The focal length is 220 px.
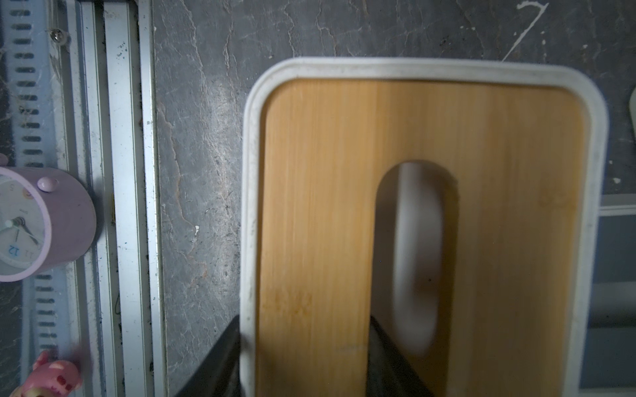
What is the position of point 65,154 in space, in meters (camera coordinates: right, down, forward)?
(-0.218, -0.037, 0.201)

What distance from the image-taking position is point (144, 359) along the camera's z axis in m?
0.221

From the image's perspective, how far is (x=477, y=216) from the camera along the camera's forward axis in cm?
7.4

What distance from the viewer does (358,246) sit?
71 mm

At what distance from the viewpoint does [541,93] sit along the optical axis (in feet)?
0.238

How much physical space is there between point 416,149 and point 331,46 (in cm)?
15.6

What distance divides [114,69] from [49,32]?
0.190ft

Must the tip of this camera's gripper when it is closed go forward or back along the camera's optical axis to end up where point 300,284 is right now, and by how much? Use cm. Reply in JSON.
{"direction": "back", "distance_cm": 2.4}

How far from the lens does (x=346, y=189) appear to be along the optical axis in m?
0.072

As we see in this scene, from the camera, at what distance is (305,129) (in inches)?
2.84

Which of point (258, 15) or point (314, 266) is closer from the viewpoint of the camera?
point (314, 266)

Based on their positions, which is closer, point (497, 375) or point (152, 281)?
point (497, 375)

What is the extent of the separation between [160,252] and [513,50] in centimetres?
35.1

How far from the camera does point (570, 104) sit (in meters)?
0.072

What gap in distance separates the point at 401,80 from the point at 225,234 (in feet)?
0.599

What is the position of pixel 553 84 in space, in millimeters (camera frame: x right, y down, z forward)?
(80, -35, 72)

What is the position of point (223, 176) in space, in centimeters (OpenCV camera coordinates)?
(-7.5, -1.9, 20.1)

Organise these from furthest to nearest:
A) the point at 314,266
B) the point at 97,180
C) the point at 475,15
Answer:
1. the point at 97,180
2. the point at 475,15
3. the point at 314,266

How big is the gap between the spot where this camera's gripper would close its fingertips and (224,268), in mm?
138

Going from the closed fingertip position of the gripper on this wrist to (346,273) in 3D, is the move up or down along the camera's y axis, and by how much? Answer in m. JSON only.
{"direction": "up", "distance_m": 0.029}

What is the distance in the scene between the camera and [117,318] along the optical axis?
0.222 meters

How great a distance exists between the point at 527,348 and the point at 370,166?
0.078 meters

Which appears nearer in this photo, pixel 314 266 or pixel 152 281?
pixel 314 266

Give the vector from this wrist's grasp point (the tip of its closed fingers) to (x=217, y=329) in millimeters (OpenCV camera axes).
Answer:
(-87, 67, 120)

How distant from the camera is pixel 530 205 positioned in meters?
0.073

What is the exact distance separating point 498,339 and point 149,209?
25.0 cm

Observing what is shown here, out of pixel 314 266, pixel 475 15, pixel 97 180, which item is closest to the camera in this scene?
pixel 314 266
